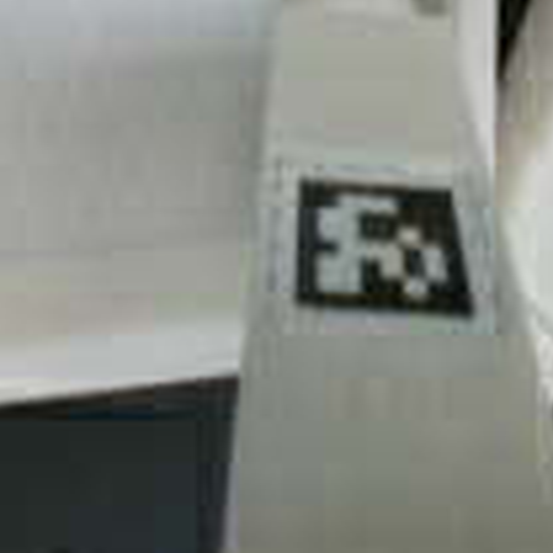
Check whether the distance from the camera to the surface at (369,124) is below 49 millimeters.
no
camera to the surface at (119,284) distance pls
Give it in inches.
7 inches
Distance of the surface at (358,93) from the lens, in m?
0.13 meters
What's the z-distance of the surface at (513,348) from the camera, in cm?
9 centimeters
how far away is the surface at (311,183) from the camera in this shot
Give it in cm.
11 centimeters
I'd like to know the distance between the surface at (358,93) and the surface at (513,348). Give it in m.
0.05 meters
